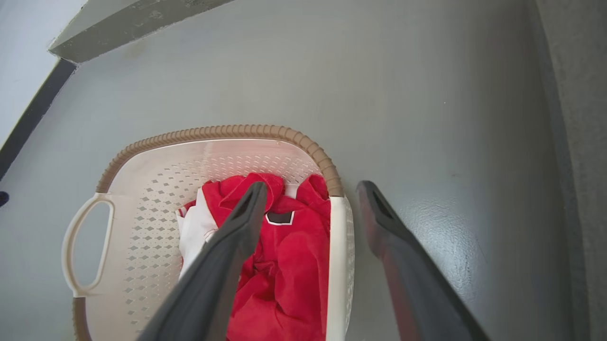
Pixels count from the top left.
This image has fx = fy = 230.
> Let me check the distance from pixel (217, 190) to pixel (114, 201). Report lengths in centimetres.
11.0
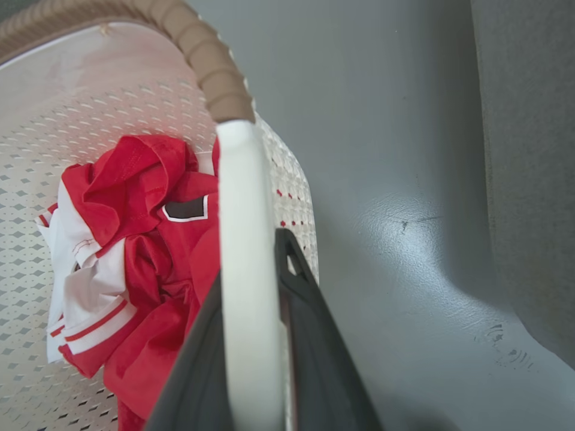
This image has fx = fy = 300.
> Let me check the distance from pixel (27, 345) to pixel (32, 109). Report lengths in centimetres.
17.7
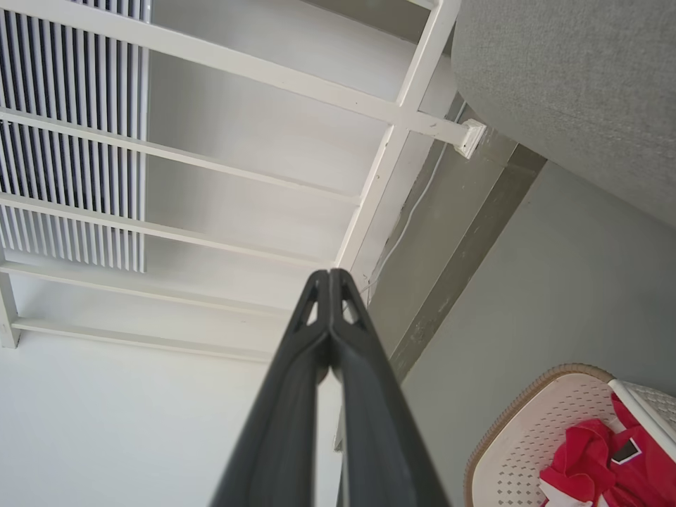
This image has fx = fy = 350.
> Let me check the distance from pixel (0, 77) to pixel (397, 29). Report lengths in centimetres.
82.2
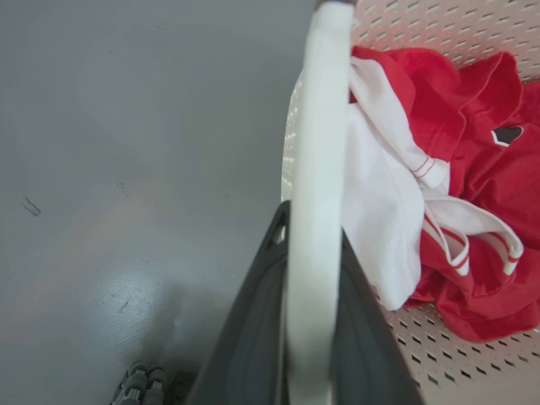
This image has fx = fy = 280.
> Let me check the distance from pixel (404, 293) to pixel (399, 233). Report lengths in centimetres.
3.2
